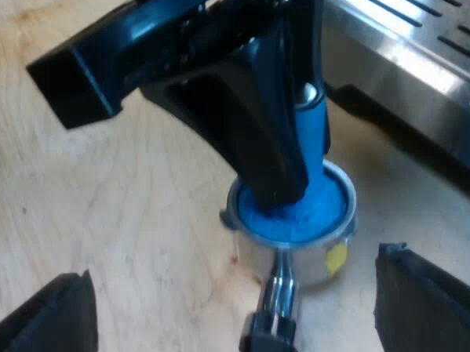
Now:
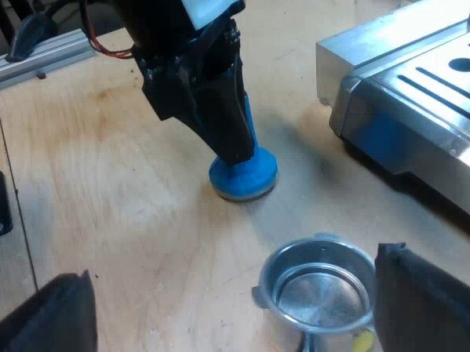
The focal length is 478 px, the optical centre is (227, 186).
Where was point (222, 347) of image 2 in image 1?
[162, 275]
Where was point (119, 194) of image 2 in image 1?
[47, 123]
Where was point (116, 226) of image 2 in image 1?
[44, 157]
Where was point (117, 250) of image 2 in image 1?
[46, 182]
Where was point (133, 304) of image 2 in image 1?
[66, 237]
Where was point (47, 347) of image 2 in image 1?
on the gripper
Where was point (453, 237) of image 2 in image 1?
[397, 154]
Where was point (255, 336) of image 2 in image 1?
[196, 262]
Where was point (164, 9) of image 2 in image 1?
out of view
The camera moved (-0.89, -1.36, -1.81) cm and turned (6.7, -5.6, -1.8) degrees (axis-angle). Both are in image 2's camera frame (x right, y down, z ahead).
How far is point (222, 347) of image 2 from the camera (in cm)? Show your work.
In image 1: (162, 275)
Lens distortion: small
Without the rotation = (162, 275) rotated by (-6.7, 5.6, 1.8) degrees = (204, 332)
Parallax in x = 204 - 222 = -18 px
Pixels from centre = 204 - 227 = -23 px
Depth = (focal length × move right - pixels from centre × move ahead) / parallax = (478 × (-0.89) - (-23) × (-1.81)) / (-18) = (-425.42 - 41.63) / (-18) = -467.05 / (-18) = 25.9 cm
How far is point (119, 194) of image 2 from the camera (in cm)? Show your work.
In image 1: (47, 123)
Lens distortion: small
Without the rotation = (47, 123) rotated by (-6.7, 5.6, 1.8) degrees = (101, 176)
Parallax in x = 101 - 119 = -18 px
Pixels from centre = 101 - 227 = -126 px
Depth = (focal length × move right - pixels from centre × move ahead) / parallax = (478 × (-0.89) - (-126) × (-1.81)) / (-18) = (-425.42 - 228.06) / (-18) = -653.48 / (-18) = 36.3 cm
